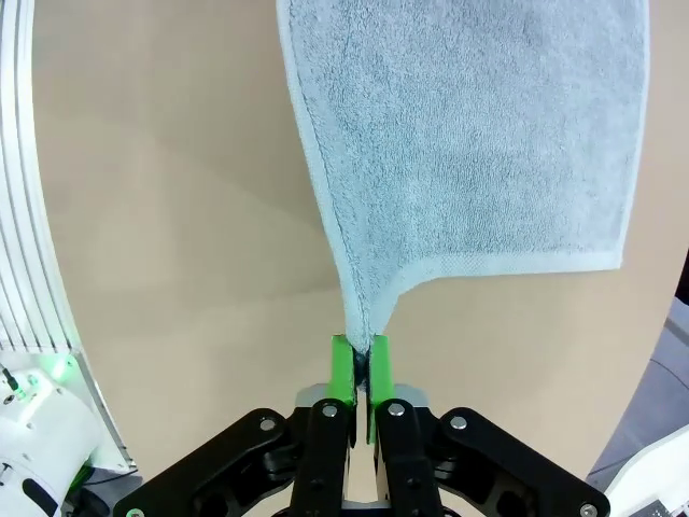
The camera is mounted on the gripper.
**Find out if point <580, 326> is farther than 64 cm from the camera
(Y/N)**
N

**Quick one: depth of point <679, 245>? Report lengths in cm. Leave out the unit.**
30.4

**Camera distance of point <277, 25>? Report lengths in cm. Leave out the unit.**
20.0

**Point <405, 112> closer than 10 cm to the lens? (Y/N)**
N

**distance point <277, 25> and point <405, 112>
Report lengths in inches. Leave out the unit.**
3.8

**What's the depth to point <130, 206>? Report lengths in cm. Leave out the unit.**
23.3

